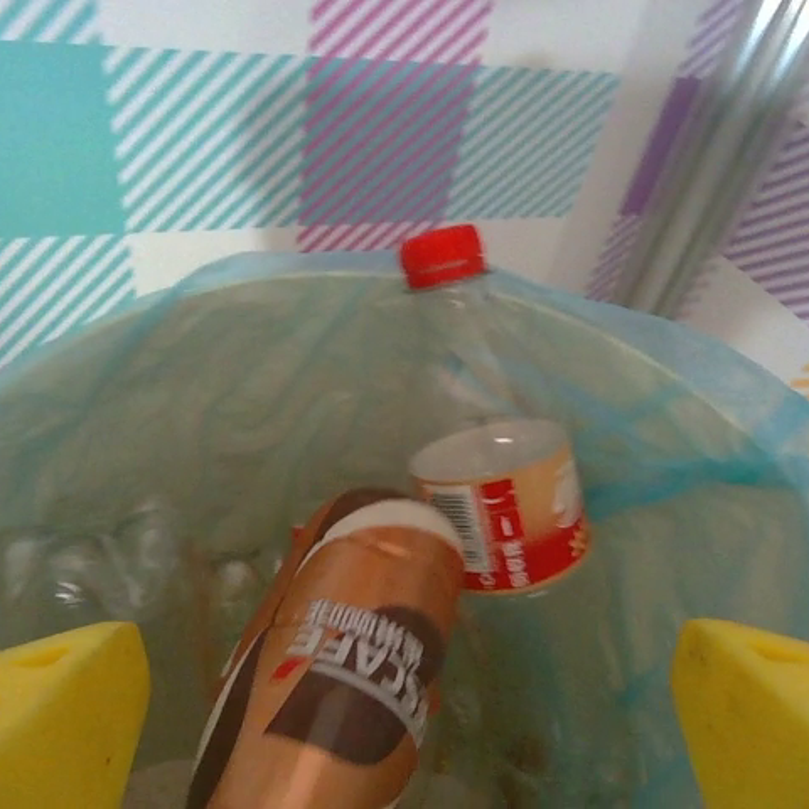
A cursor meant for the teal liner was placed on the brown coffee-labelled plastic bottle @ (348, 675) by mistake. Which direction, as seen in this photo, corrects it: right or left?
left
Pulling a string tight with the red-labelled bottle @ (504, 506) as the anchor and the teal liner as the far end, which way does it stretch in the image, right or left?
left
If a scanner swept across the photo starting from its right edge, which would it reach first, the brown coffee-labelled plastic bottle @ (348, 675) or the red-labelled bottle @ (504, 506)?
the red-labelled bottle
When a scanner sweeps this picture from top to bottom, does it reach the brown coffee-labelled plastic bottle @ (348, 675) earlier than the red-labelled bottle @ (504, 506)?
no
